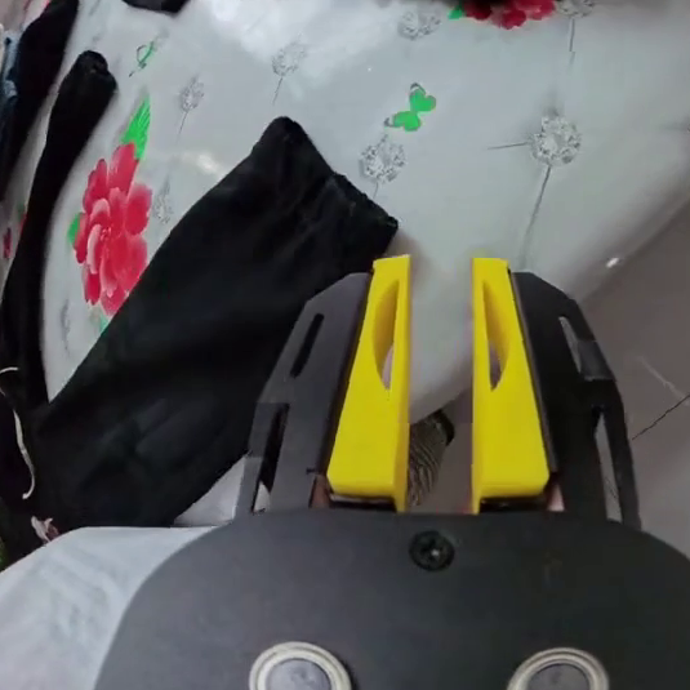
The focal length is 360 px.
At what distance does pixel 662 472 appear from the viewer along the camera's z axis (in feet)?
2.572

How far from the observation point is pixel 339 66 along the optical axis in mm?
223

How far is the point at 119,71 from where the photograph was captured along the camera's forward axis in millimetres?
350

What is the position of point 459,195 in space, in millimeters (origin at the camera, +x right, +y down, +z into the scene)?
(72, -95, 207)

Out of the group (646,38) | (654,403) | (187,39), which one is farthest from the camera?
(654,403)

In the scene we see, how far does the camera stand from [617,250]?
0.180 m

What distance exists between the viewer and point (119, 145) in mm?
354

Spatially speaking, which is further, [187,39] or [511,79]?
[187,39]

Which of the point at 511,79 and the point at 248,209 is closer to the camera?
the point at 511,79

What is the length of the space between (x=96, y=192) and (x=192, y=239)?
247 mm

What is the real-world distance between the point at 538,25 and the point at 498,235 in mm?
159

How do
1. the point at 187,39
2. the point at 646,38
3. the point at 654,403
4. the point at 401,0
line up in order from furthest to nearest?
the point at 654,403
the point at 187,39
the point at 401,0
the point at 646,38

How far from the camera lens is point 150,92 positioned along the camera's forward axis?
1.050 feet

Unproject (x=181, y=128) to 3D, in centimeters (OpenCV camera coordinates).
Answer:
(-17.4, -20.3, 30.1)

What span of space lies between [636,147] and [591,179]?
40 millimetres

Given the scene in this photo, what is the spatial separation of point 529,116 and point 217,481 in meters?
0.422

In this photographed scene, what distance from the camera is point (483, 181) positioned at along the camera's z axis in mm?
199

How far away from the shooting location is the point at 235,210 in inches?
10.42

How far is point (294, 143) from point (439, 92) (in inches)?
4.41

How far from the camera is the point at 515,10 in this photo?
158mm

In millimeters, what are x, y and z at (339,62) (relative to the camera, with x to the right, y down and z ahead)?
(-13, -214, 222)

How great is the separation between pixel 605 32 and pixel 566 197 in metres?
0.131

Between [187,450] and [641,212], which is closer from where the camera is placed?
[641,212]
